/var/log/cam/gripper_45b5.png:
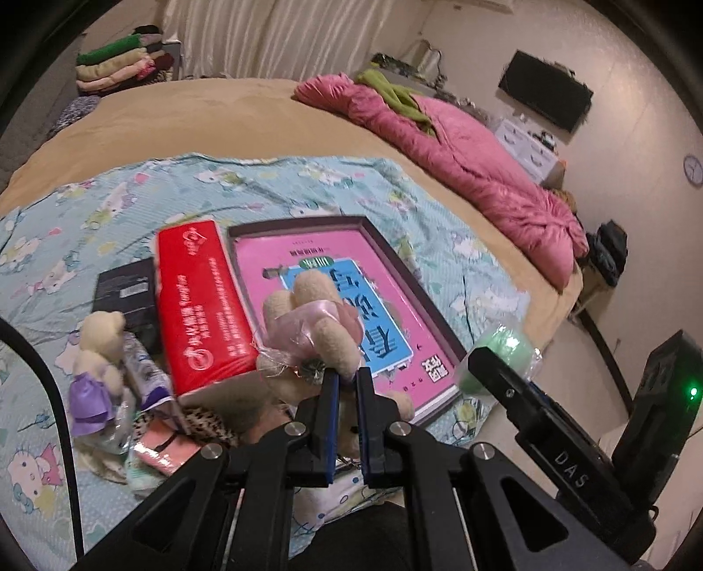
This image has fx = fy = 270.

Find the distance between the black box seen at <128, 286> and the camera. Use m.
0.195 m.

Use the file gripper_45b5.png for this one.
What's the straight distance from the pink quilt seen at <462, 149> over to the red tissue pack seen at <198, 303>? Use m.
0.951 m.

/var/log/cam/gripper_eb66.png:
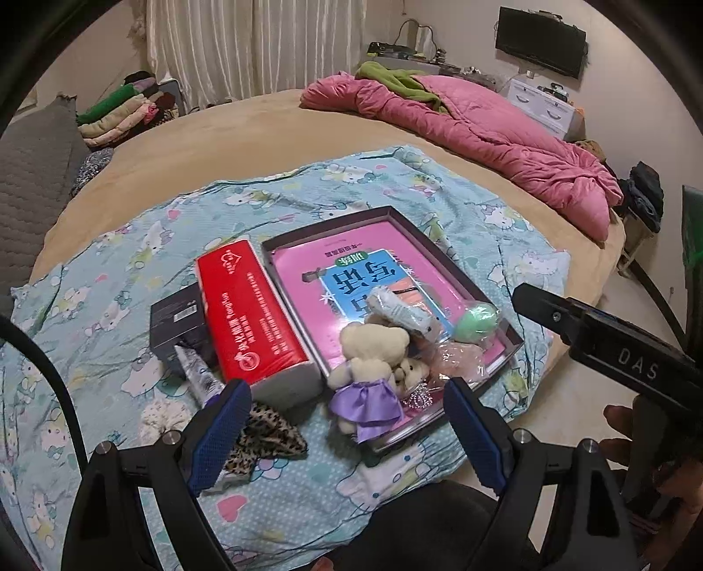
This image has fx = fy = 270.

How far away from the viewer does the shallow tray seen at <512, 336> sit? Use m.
0.295 m.

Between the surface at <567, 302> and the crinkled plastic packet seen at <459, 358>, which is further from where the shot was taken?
The crinkled plastic packet seen at <459, 358>.

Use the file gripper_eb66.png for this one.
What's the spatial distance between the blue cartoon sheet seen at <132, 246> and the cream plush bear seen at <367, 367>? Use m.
0.521 m.

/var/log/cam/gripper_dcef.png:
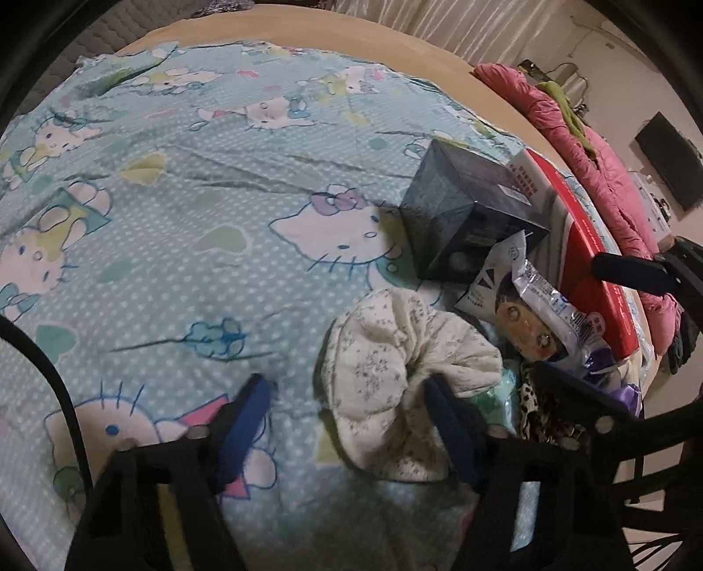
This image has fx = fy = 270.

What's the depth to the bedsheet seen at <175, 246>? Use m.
0.121 m.

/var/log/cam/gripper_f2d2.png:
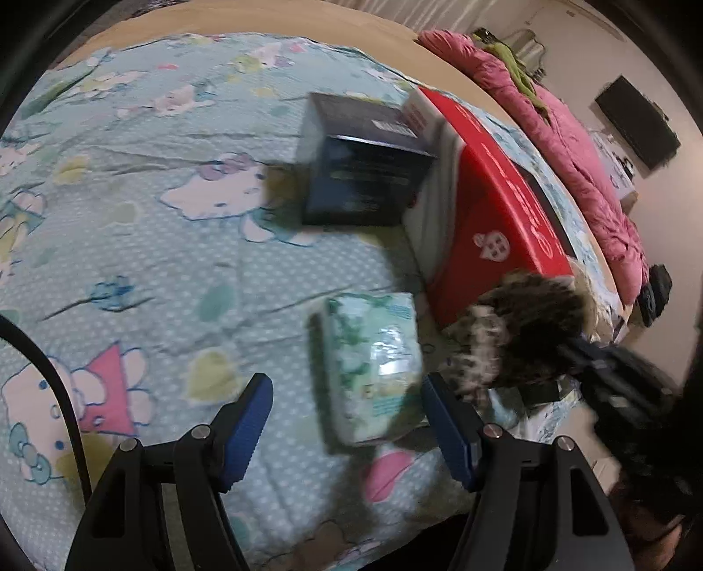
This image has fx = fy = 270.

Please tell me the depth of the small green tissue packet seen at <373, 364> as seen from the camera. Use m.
0.120 m.

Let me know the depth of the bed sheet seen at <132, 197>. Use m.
0.124 m.

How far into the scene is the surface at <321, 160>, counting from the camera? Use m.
0.134 m.

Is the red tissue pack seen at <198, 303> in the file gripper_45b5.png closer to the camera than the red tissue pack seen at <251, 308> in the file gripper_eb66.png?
Yes.

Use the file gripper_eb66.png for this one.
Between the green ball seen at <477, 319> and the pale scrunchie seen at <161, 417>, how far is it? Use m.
0.376 m.

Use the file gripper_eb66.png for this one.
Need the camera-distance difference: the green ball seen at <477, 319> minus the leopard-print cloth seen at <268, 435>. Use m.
0.071 m.

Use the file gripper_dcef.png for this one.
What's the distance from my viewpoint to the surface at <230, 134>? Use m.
0.166 m.

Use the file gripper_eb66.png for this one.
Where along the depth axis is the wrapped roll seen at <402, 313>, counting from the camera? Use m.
0.250 m.

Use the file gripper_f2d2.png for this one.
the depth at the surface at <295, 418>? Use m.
0.124 m.

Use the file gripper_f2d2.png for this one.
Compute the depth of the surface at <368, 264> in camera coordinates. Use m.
0.178 m.

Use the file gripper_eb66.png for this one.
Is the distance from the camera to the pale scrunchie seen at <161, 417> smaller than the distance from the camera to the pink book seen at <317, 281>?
Yes.

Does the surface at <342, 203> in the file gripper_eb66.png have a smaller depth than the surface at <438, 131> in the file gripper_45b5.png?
Yes.

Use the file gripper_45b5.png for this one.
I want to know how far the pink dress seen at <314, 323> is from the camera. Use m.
0.118 m.

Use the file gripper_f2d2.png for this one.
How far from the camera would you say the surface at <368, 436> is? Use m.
0.111 m.

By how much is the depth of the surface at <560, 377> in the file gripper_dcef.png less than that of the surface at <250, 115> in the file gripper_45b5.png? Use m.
0.583 m.

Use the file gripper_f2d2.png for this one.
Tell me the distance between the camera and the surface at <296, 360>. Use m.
0.136 m.

